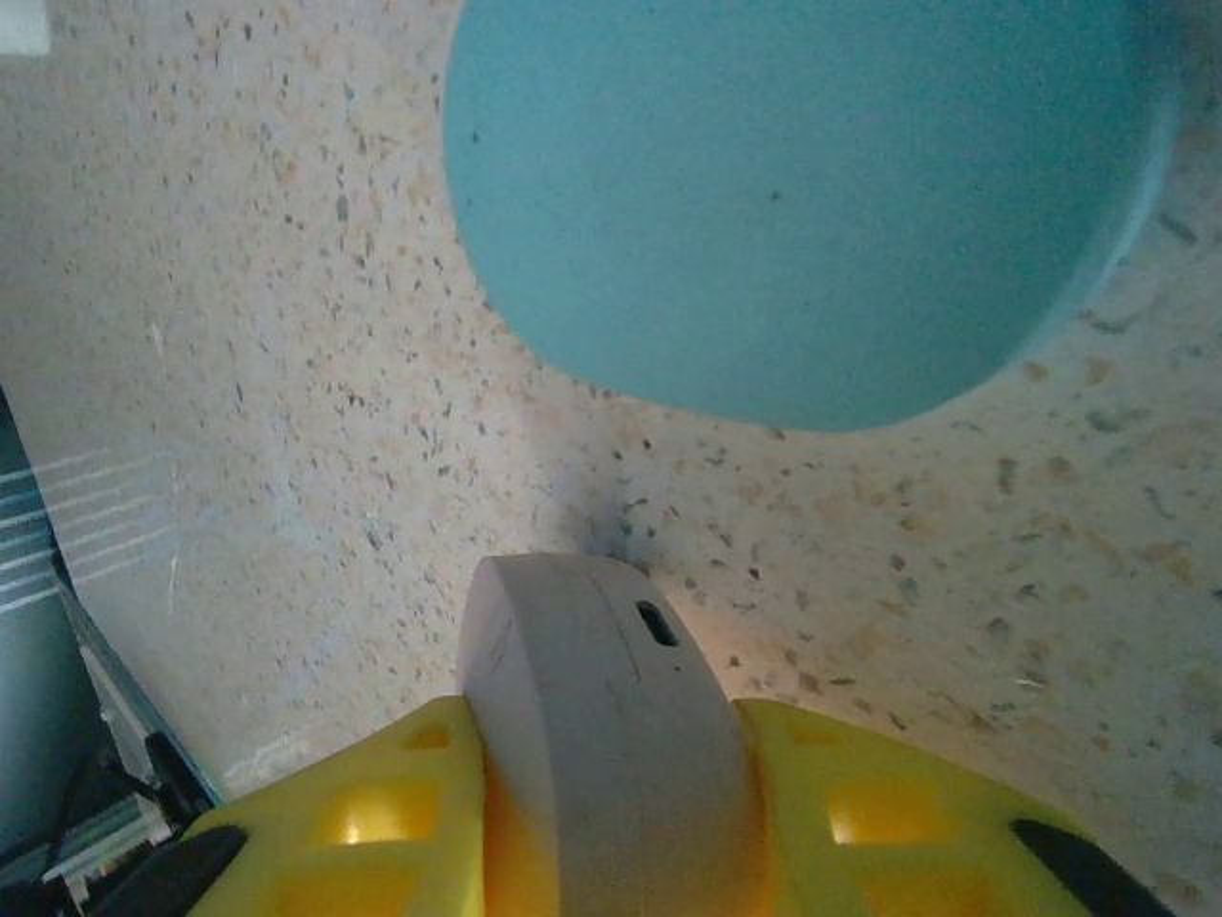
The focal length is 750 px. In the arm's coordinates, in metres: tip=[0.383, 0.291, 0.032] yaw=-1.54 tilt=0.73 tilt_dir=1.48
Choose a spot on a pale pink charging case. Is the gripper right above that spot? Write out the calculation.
Pale pink charging case: pixel (602, 726)
Spot straight below the gripper: (718, 667)
Error right in the picture ≈ 0.008 m (measured parallel to the ground, though from here the point appears left of the landing spot)
Error up in the picture ≈ 0.016 m (measured parallel to the ground, though from here the point appears below the landing spot)
Picture right, in the arm's axes = (cos(yaw), sin(yaw)) = (cos(-1.54), sin(-1.54)) = (0.031, -1.000)
Picture up, in the arm's axes = (-sin(yaw), cos(yaw)) = (1.000, 0.031)
Move = error right × picture right + error up × picture up = 0.008 × (0.031, -1.000) + 0.016 × (1.000, 0.031) = (0.016, -0.008) m
Target = tip + move = (0.383, 0.291) + (0.016, -0.008) = (0.399, 0.283) m
Length of the move = √(0.016² + (-0.008)²) = 0.018 m
Lined up (within 0.02 m)? 0.018 < 0.02, so yes
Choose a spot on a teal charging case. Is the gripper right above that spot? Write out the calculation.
Teal charging case: pixel (802, 191)
Spot straight below the gripper: (718, 667)
Error right in the picture ≈ 0.024 m
Error up in the picture ≈ 0.065 m
Picture right, in the arm's axes = (cos(yaw), sin(yaw)) = (cos(-1.54), sin(-1.54)) = (0.031, -1.000)
Picture up, in the arm's axes = (-sin(yaw), cos(yaw)) = (1.000, 0.031)
Move = error right × picture right + error up × picture up = 0.024 × (0.031, -1.000) + 0.065 × (1.000, 0.031) = (0.066, -0.022) m
Target = tip + move = (0.383, 0.291) + (0.066, -0.022) = (0.449, 0.269) m
Length of the move = √(0.066² + (-0.022)²) = 0.070 m
Lined up (within 0.02 m)? 0.070 ≥ 0.02, so no
